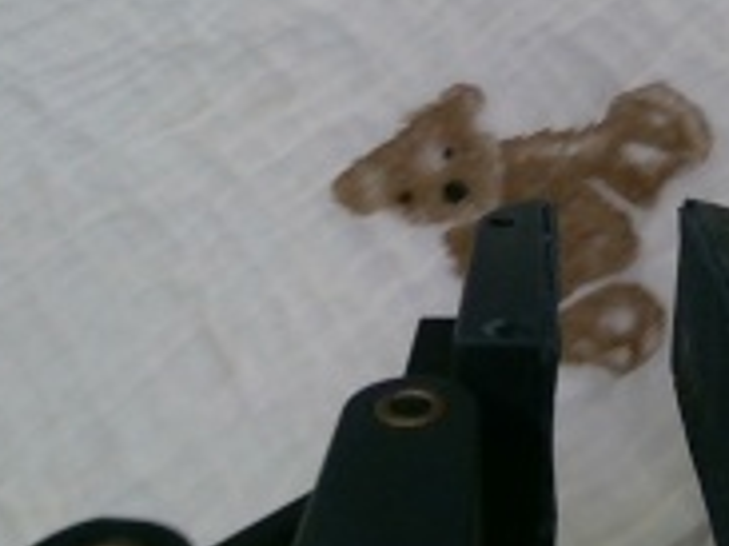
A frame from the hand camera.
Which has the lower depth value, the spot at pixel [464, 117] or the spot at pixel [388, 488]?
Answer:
spot at pixel [388, 488]
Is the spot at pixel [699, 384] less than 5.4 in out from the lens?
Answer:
Yes.
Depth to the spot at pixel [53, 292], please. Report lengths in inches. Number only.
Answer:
7.7
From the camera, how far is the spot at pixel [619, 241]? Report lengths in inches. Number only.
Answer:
6.7
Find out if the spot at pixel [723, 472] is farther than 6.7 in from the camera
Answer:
No.
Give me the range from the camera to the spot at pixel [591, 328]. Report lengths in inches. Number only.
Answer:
6.5
